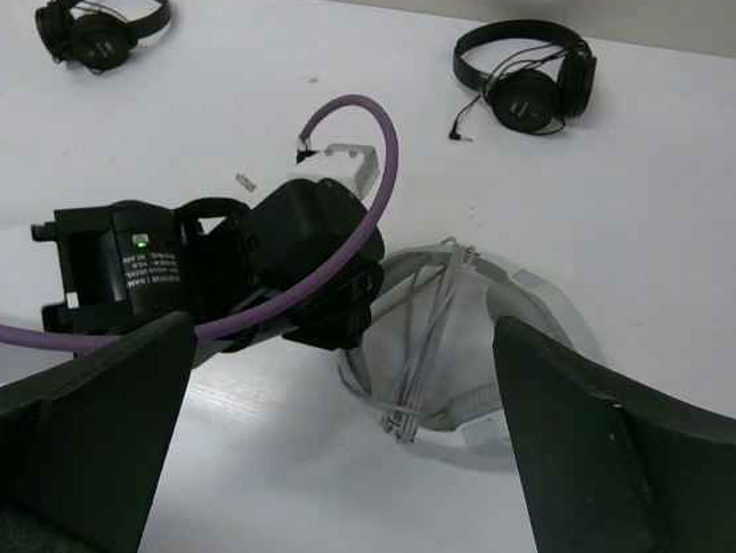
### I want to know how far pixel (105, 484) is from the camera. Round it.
10 cm

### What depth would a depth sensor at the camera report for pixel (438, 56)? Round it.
66 cm

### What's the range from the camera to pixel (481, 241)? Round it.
56 cm

